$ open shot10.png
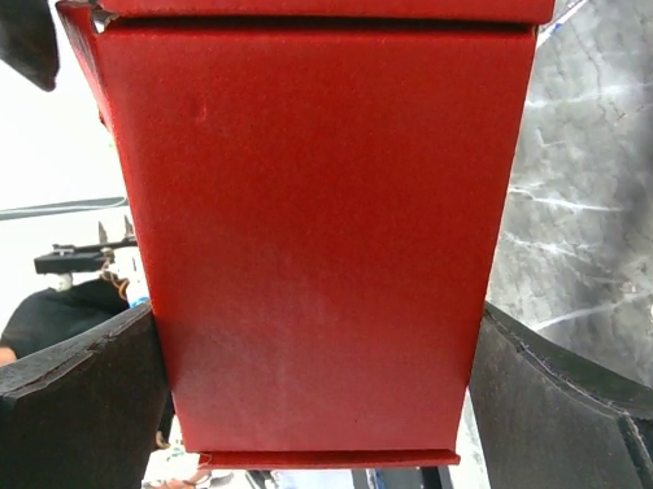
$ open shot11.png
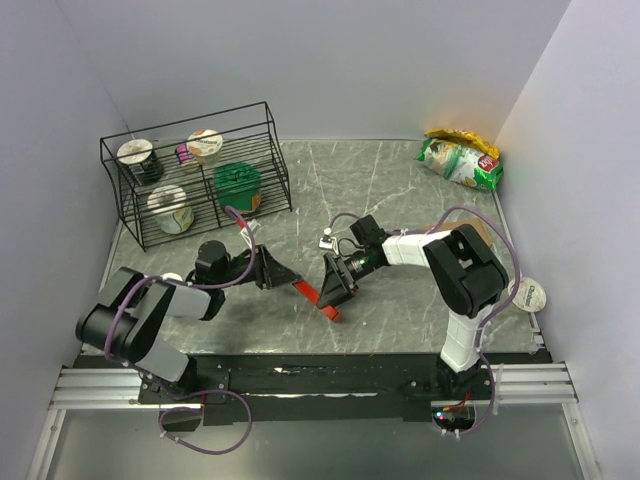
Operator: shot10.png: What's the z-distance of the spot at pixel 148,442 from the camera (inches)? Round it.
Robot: 5 inches.
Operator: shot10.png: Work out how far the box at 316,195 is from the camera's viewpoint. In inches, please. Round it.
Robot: 4 inches.
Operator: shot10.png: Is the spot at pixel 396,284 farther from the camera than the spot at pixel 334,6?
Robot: Yes.
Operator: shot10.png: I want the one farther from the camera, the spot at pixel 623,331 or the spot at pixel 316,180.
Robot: The spot at pixel 623,331.
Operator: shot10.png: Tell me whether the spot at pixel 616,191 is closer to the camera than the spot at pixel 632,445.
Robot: No.
